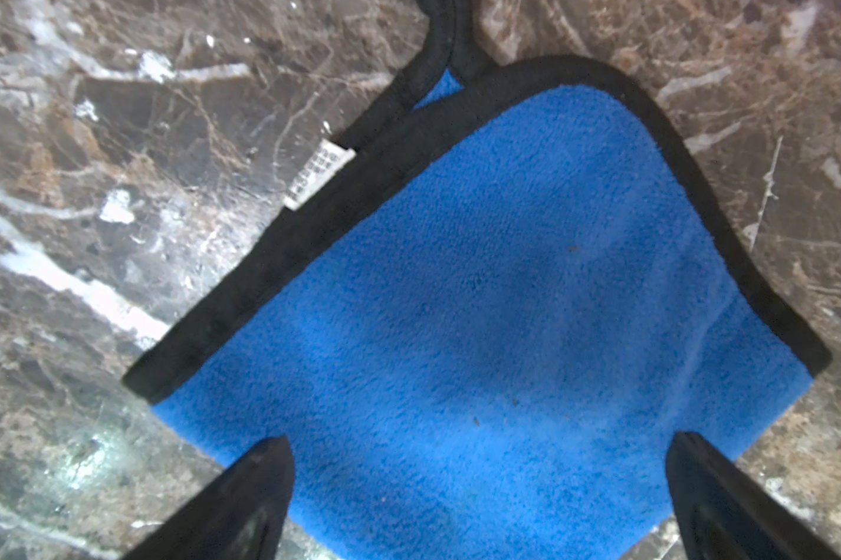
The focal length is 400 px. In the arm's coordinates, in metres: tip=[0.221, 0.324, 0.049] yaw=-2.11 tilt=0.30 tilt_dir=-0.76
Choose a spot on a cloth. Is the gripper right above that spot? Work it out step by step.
Cloth: pixel (498, 309)
Going straight down, the gripper lands at: (476, 397)
Gap right in the picture ≈ 0.007 m
Gap up in the picture ≈ 0.026 m
Picture right, in the arm's axes = (cos(yaw), sin(yaw)) = (cos(-2.11), sin(-2.11)) = (-0.513, -0.858)
Picture up, in the arm's axes = (-sin(yaw), cos(yaw)) = (0.858, -0.513)
Move = gap right × picture right + gap up × picture up = 0.007 × (-0.513, -0.858) + 0.026 × (0.858, -0.513) = (0.019, -0.019) m
Target = tip + move = (0.221, 0.324) + (0.019, -0.019) = (0.240, 0.305) m
Length of the move = √(0.019² + (-0.019)²) = 0.027 m
Lined up (within 0.02 m)? 0.027 ≥ 0.02, so no
